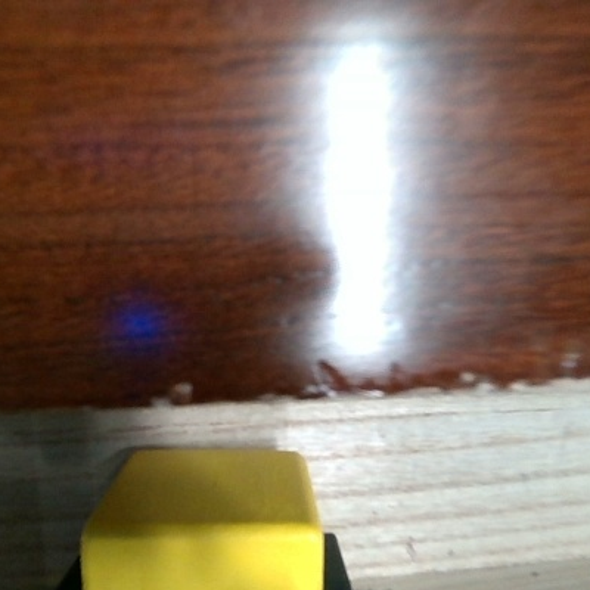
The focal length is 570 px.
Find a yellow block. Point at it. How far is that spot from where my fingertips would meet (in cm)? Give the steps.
Where the fingertips would meet: pixel (218, 564), depth: about 16.4 cm
Yellow block: pixel (204, 542), depth: about 11.7 cm
Ahead = object depth - fingertip depth = 11.7 - 16.4 = -4.7 cm
Right of the fingertips: about 0.0 cm
Down from the fingertips: about -2.1 cm
Distance = sqrt(ahead^2 + right^2 + down^2) = sqrt((-4.7)^2 + 0.0^2 + (-2.1)^2) = 5.1 cm
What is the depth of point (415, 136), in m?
0.079
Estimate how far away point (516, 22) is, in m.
0.078
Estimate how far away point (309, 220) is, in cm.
7.9
